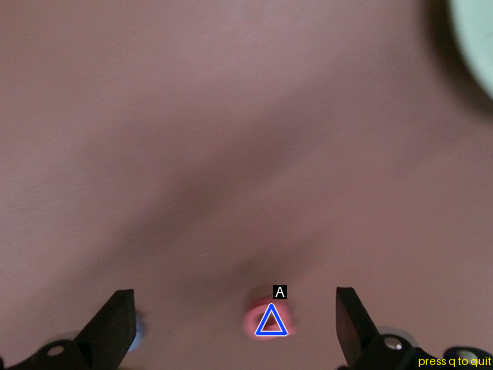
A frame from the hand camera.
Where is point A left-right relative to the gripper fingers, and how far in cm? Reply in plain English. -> Best guess: 2.2 cm to the right.
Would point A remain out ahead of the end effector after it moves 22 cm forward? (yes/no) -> No
